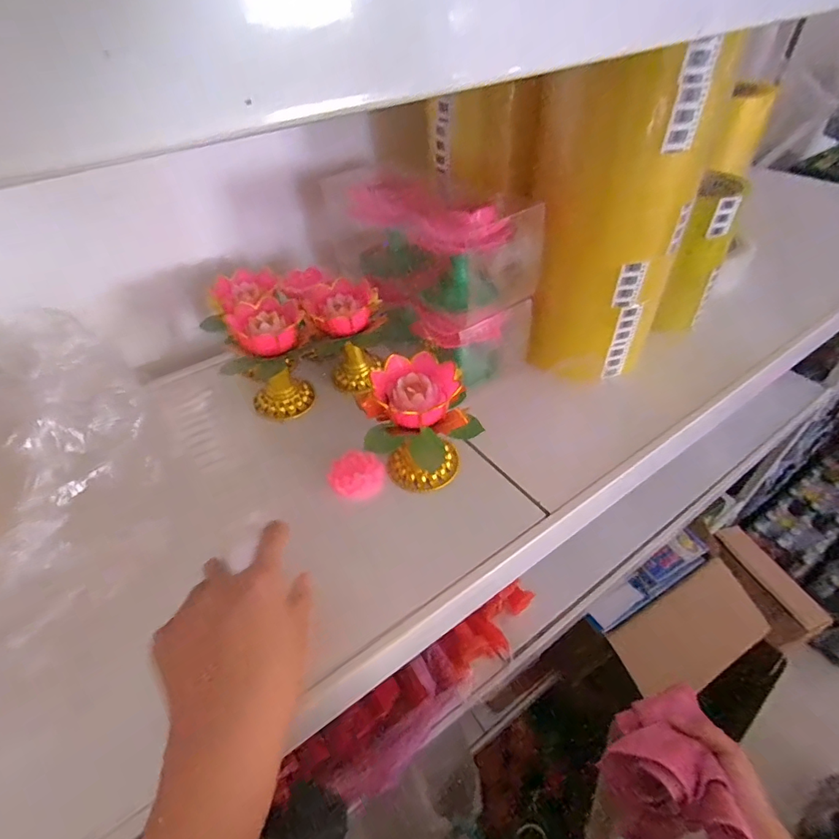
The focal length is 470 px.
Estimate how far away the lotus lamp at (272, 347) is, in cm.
48.7
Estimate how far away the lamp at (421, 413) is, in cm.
40.6
